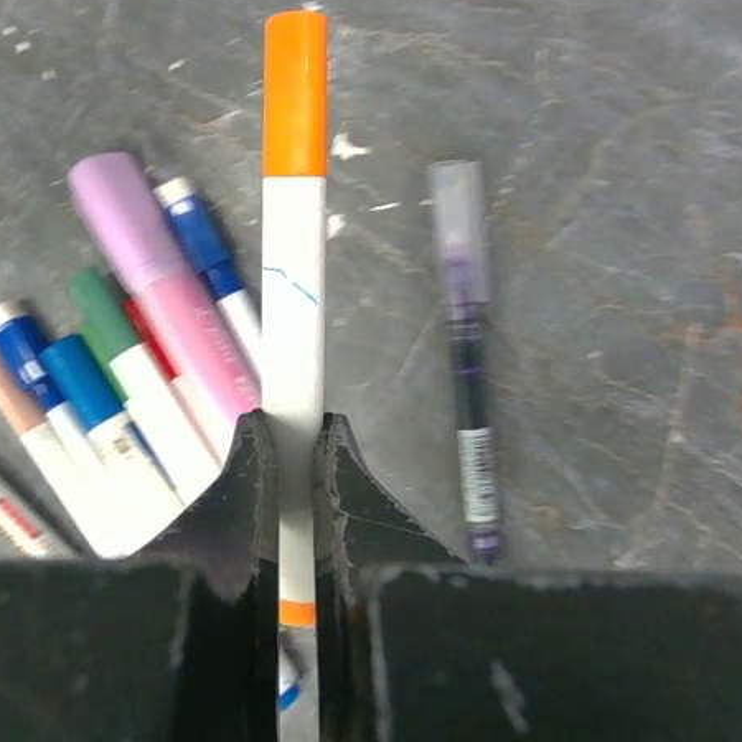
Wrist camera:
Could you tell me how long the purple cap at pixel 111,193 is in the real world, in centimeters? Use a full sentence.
In real life, the purple cap at pixel 111,193 is about 4.4cm long.
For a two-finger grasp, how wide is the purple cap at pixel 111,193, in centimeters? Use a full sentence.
Side to side, the width of the purple cap at pixel 111,193 is about 2.2cm.
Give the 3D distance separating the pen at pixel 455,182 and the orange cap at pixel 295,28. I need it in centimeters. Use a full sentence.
The segment joining the pen at pixel 455,182 and the orange cap at pixel 295,28 has a length of 10.5cm.
